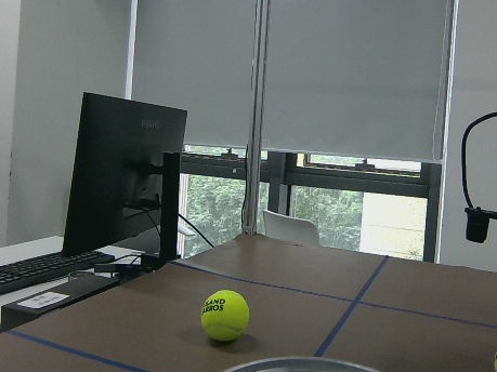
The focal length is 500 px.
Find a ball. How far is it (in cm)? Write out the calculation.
Position in the image: (225, 308)
Edges: (225, 290), (225, 341)
Size in the image = 341 - 290 = 51 px
Actual size: about 6.7 cm
Depth = focal length * actual size / size in the image = 500 * 6.7 / 51 = 65.7 cm
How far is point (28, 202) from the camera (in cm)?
221.0
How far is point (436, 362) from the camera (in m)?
0.683
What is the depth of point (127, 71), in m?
2.783
